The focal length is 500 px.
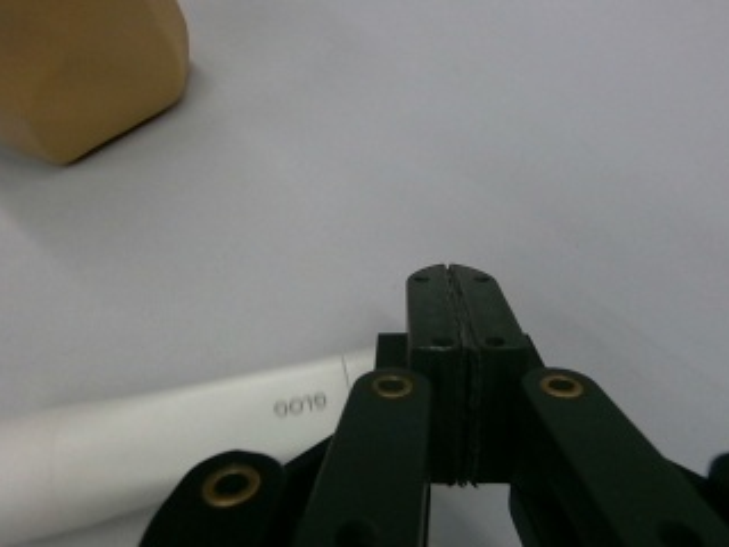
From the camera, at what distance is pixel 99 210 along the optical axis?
15.2 centimetres

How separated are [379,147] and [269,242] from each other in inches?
1.94

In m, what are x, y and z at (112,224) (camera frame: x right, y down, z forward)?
(-0.072, -0.014, 0.149)

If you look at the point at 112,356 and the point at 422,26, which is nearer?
the point at 112,356

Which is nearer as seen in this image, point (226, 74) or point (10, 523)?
point (10, 523)

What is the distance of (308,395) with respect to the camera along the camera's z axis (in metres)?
0.10

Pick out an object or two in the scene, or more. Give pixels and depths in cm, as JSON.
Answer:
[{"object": "tube", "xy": [128, 450], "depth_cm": 9.1}, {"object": "cup", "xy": [53, 69], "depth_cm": 13.3}]

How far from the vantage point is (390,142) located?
16.4 centimetres

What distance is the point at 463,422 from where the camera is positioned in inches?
3.03

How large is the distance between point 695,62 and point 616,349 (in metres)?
0.14

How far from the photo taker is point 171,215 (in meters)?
0.15

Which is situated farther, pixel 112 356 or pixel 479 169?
pixel 479 169

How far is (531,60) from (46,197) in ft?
0.56

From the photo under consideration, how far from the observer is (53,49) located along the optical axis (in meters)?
0.13

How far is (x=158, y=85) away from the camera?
0.16 metres

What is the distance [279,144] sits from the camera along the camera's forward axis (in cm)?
16.5

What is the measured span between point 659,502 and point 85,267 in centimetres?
14.4

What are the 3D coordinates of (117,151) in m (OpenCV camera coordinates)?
(-0.078, -0.039, 0.164)
